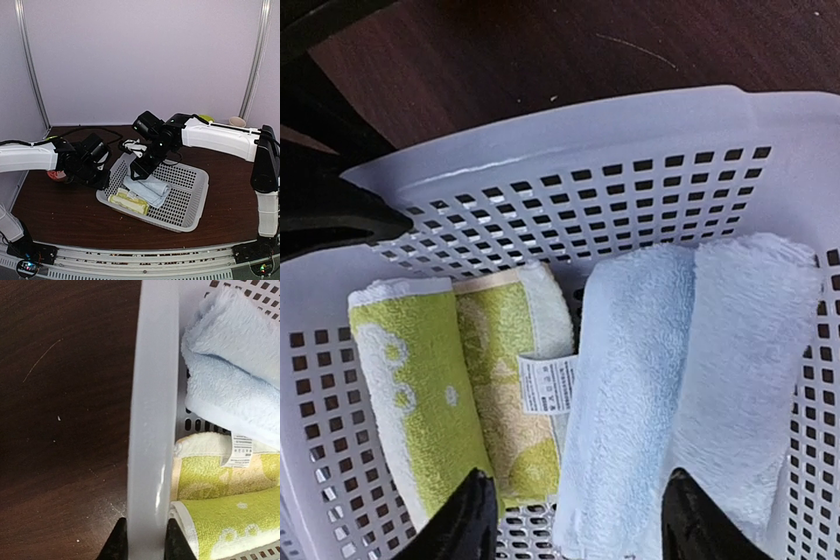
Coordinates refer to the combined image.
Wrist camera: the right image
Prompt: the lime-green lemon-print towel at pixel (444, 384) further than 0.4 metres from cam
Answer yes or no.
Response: no

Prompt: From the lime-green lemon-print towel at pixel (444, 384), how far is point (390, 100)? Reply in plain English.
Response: The vector from the lime-green lemon-print towel at pixel (444, 384) to point (390, 100) has a length of 0.202 metres.

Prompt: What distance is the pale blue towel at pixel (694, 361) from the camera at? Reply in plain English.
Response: Measured from the camera, the pale blue towel at pixel (694, 361) is 0.145 metres away.

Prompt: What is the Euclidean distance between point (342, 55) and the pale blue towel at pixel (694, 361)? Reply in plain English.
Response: The pale blue towel at pixel (694, 361) lies at a distance from point (342, 55) of about 0.339 metres.

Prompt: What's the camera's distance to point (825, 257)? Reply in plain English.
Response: The distance from the camera to point (825, 257) is 0.142 metres.

